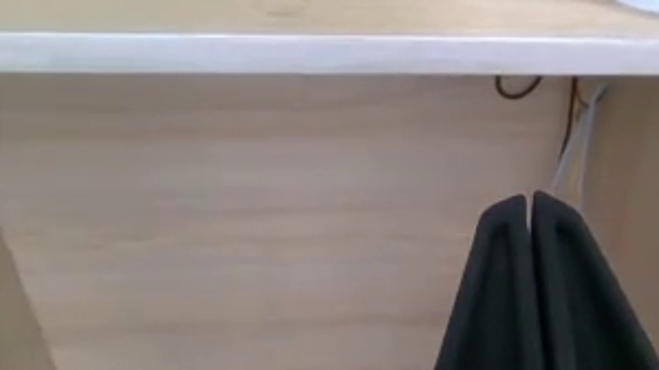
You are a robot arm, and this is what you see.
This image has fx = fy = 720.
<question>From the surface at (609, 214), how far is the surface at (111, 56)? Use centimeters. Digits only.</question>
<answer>59.9</answer>
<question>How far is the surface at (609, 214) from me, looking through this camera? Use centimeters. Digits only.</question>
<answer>77.7</answer>
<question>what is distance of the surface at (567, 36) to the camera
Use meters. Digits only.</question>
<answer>0.341</answer>
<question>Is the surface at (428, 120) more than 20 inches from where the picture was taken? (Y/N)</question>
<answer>Y</answer>
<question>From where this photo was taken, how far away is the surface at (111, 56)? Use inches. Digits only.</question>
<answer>13.7</answer>
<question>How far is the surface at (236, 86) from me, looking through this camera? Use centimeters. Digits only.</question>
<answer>85.0</answer>
